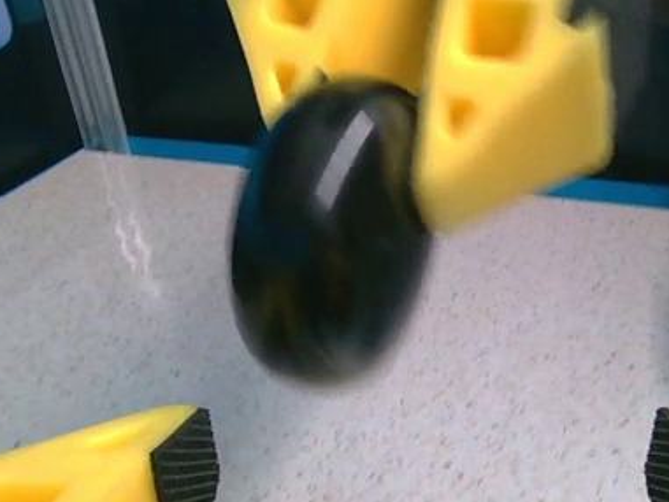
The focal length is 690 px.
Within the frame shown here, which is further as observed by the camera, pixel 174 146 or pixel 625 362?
pixel 174 146

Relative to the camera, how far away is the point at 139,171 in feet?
2.64

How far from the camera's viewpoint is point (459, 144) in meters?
0.10

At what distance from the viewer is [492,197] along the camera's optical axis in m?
0.10

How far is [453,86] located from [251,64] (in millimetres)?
37

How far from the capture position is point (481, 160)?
0.10m

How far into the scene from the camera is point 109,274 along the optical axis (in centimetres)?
62.2

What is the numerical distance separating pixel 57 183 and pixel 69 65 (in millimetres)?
157

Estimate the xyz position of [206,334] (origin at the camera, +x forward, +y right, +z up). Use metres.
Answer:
(0.537, -0.094, -0.061)

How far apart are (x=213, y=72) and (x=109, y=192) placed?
185 mm

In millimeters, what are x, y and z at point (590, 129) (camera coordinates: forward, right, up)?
(105, 41, 20)

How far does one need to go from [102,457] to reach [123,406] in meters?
0.42

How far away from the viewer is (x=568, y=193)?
67.5cm

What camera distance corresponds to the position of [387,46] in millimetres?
126

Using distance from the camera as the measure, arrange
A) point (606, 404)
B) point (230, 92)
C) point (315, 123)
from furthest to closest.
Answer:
point (230, 92) > point (606, 404) > point (315, 123)

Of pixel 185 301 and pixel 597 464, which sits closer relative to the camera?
pixel 597 464

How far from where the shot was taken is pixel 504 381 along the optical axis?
1.494 ft

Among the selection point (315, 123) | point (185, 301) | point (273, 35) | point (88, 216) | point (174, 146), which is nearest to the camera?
point (315, 123)

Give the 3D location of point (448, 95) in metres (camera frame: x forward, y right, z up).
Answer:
(0.097, 0.017, 0.023)

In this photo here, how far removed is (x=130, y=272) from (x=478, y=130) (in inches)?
22.11

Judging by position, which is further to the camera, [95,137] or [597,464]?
[95,137]

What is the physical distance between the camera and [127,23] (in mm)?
827

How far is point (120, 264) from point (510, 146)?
1.903 ft
